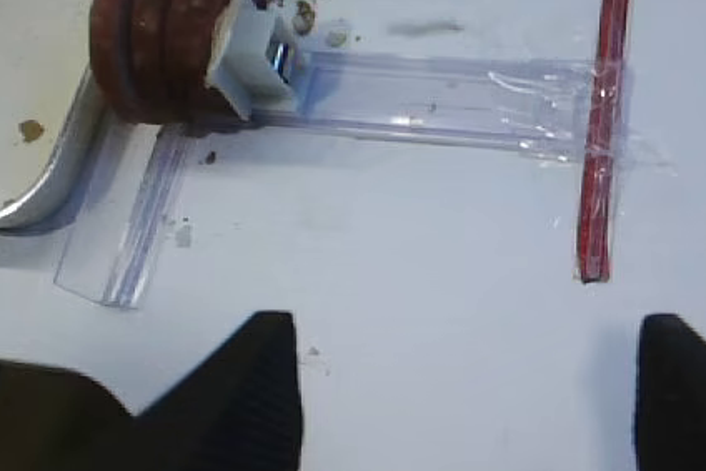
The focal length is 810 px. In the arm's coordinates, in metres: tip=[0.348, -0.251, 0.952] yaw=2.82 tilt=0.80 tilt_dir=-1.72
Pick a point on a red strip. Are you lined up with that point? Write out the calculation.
Red strip: pixel (595, 202)
Going straight down, the gripper lands at: (548, 444)
Offset right in the picture ≈ 0.019 m
Offset up in the picture ≈ 0.081 m
Picture right, in the arm's axes = (cos(yaw), sin(yaw)) = (cos(2.82), sin(2.82)) = (-0.949, 0.316)
Picture up, in the arm's axes = (-sin(yaw), cos(yaw)) = (-0.316, -0.949)
Move = offset right × picture right + offset up × picture up = 0.019 × (-0.949, 0.316) + 0.081 × (-0.316, -0.949) = (-0.044, -0.071) m
Goal = tip + move = (0.348, -0.251) + (-0.044, -0.071) = (0.304, -0.322) m
Distance to move = √((-0.044)² + (-0.071)²) = 0.084 m
Lined up (within 0.02 m)? 0.084 ≥ 0.02, so no
